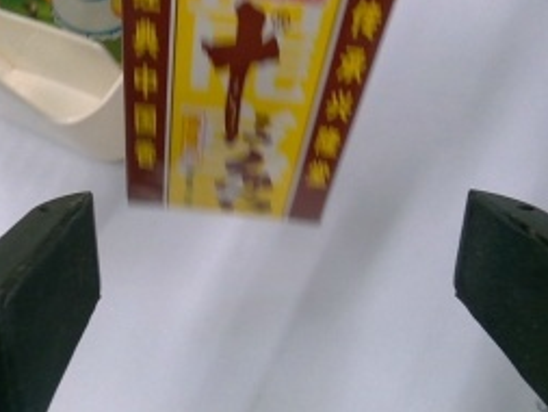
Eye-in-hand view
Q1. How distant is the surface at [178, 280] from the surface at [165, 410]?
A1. approximately 5.2 cm

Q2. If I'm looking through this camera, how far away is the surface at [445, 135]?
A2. approximately 20.8 cm

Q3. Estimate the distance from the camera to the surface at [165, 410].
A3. approximately 18.4 cm

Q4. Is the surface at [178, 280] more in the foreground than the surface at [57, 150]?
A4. yes

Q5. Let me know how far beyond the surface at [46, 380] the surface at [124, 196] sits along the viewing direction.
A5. approximately 15.6 cm

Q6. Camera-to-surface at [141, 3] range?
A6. approximately 11.0 cm

